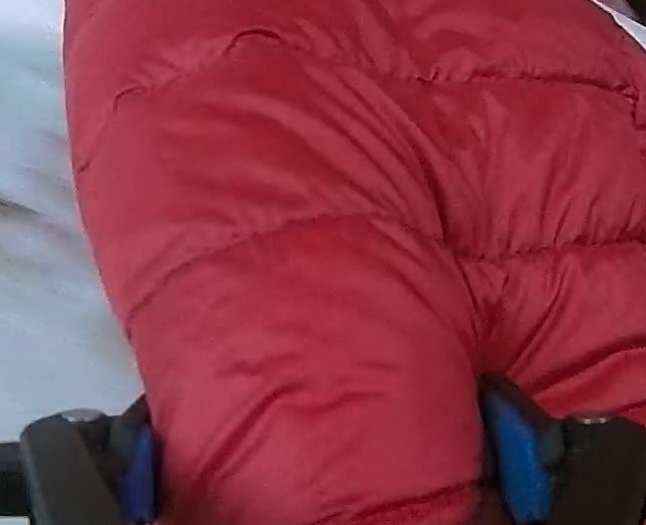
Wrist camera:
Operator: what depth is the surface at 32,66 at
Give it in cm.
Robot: About 29.4cm
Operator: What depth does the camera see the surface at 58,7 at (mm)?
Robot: About 322mm
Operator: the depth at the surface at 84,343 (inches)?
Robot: About 9.2in
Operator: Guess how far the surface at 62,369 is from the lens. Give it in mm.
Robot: About 223mm
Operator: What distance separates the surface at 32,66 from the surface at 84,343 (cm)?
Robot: About 13.5cm
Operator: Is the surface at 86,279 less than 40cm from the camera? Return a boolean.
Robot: True
